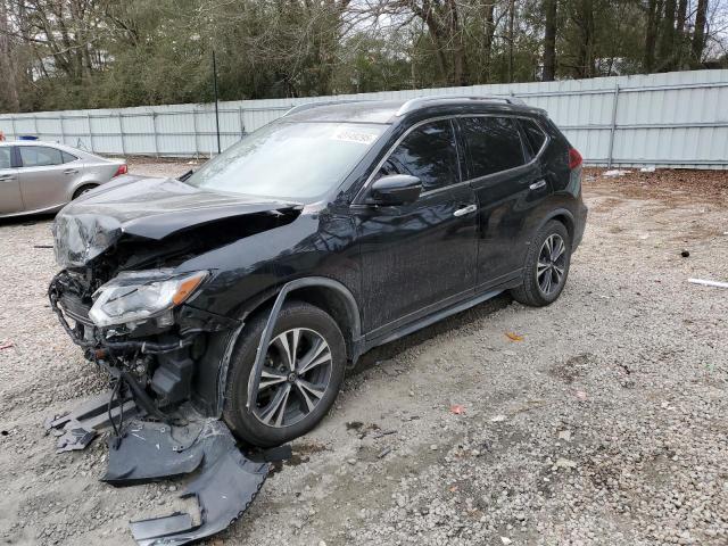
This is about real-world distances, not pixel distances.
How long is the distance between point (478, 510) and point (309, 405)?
1109 mm

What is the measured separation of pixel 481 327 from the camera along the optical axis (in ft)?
16.6

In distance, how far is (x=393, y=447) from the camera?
3.29 metres

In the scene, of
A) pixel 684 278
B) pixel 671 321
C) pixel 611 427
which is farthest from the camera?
pixel 684 278

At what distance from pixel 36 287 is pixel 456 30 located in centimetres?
1484

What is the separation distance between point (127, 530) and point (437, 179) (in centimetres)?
285

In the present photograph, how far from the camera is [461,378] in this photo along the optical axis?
412cm

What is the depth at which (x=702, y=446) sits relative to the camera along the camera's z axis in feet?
10.5

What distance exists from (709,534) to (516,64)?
19.0 meters

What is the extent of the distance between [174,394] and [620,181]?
13.2m

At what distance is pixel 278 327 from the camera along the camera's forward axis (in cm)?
313

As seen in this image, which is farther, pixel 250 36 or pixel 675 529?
pixel 250 36

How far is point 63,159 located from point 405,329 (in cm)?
861

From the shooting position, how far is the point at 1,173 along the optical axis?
944 centimetres

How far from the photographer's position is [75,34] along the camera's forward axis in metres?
29.0

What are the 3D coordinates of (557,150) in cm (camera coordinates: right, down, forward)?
(178, -112, 532)

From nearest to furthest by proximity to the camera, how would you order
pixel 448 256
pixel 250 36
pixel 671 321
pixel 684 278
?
pixel 448 256, pixel 671 321, pixel 684 278, pixel 250 36

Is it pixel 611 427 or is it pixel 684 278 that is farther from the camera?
pixel 684 278

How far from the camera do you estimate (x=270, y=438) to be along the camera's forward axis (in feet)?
10.5

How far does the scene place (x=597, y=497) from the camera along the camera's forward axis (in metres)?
2.82

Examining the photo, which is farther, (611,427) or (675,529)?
(611,427)

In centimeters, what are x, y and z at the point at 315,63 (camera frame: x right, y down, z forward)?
(-182, -788, 2177)

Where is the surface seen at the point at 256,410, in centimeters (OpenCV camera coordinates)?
(-58, 74, 312)
